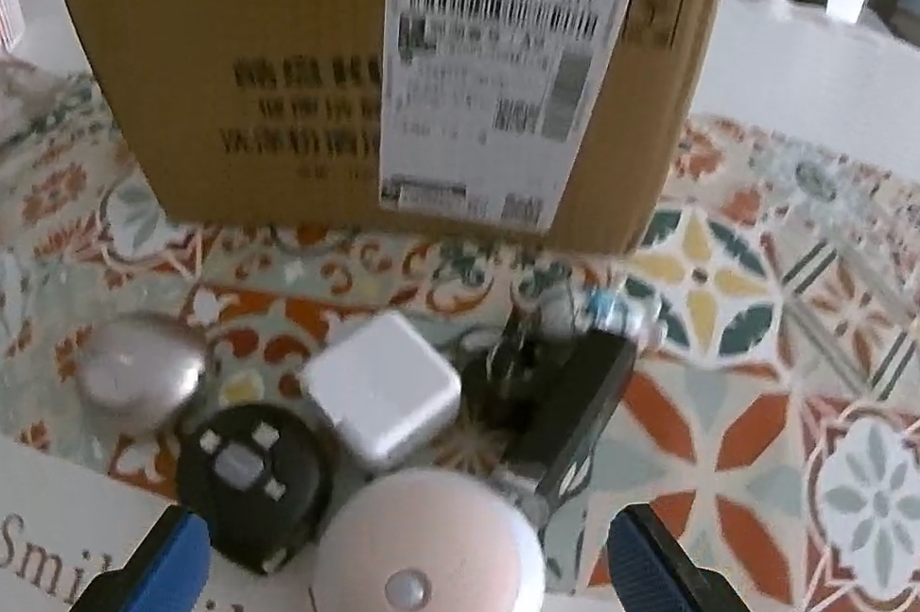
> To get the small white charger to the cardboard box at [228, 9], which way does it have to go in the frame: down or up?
Up.
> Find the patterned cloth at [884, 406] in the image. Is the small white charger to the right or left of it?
Left.
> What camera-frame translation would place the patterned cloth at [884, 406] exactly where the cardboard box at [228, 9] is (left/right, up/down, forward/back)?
Left: 0.287m, up: 0.144m, back: 0.037m.
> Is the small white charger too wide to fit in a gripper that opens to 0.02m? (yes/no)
Yes.
